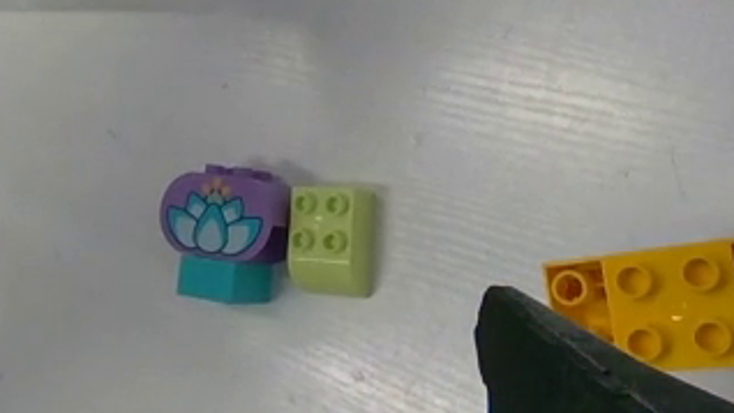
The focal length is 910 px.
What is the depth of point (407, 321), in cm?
38.9
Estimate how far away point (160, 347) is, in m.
0.463
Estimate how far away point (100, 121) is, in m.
0.499
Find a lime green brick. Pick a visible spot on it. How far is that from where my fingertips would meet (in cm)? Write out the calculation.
Where the fingertips would meet: pixel (213, 304), depth ~ 14.9 cm
Lime green brick: pixel (333, 220), depth ~ 39.2 cm
Forward = object depth - fingertip depth = 39.2 - 14.9 = 24.3 cm
Right of the fingertips ~ 4.3 cm
Down from the fingertips ~ -0.6 cm
Total distance = sqrt(forward**2 + right**2 + down**2) = sqrt(24.3**2 + 4.3**2 + (-0.6)**2) = 24.7 cm
